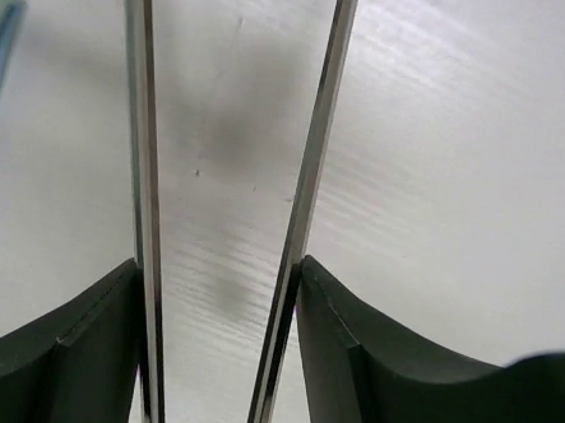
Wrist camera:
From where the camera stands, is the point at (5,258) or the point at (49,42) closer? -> The point at (49,42), it seems.
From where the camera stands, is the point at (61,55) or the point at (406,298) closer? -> The point at (61,55), it seems.
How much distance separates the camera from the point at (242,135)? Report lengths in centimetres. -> Roughly 18.6 centimeters from the viewpoint.
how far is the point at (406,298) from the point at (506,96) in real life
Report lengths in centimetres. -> Roughly 8.6 centimeters.
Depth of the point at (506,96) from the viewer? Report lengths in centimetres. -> Roughly 18.5 centimeters from the viewpoint.
